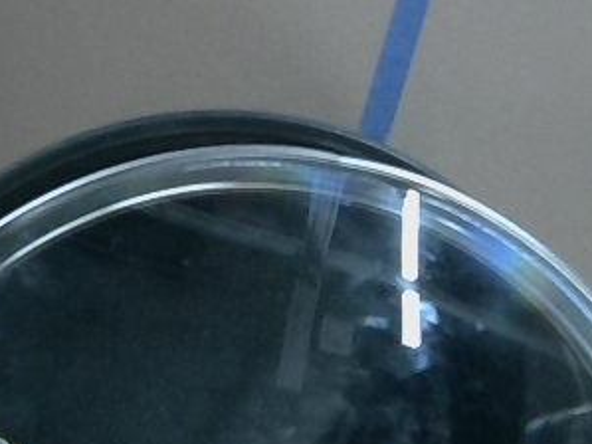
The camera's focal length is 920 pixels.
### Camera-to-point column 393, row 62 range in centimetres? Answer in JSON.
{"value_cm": 28.5}

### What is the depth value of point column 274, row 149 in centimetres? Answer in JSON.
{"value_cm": 19.9}

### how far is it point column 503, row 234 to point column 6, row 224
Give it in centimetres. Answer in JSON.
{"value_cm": 10.6}

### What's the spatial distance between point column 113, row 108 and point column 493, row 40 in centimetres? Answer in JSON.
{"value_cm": 11.9}

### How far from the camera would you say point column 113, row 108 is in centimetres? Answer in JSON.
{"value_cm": 27.1}

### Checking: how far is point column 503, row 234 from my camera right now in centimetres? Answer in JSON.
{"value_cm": 20.2}

